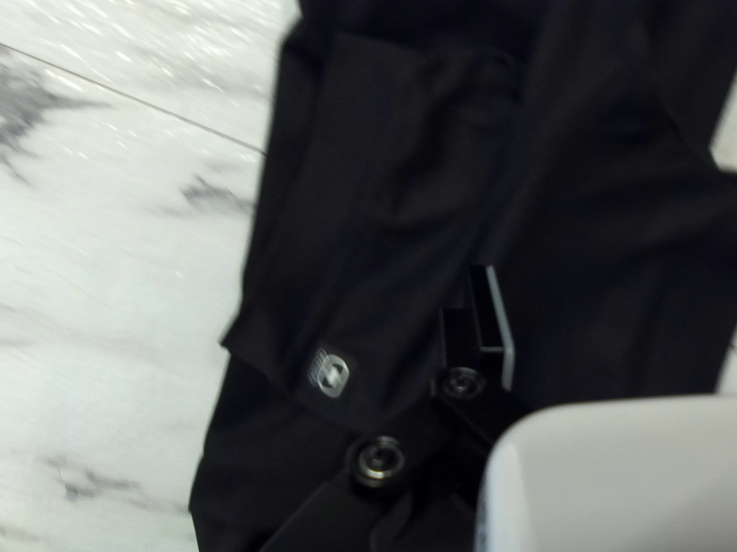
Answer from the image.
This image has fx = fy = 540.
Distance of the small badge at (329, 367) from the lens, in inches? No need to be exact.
~10 in.

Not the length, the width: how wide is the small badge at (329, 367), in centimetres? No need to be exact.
~2 cm.

